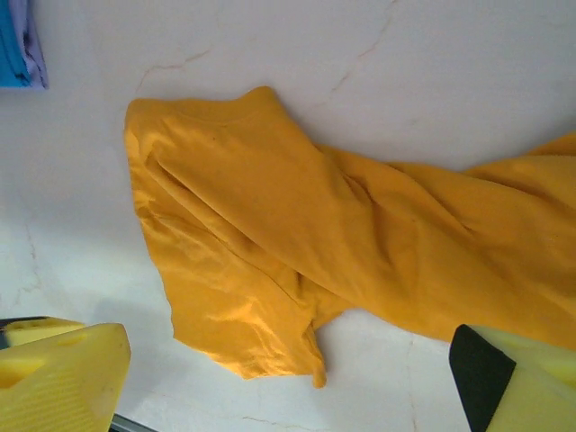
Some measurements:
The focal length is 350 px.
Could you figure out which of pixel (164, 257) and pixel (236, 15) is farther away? pixel (164, 257)
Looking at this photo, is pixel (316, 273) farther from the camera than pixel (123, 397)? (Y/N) N
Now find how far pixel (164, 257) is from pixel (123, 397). about 8.5in
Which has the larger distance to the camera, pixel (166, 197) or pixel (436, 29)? pixel (166, 197)
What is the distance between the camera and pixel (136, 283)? about 15.2in
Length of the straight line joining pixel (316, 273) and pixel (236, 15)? about 8.5in
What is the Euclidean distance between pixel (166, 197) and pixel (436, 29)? about 10.2in
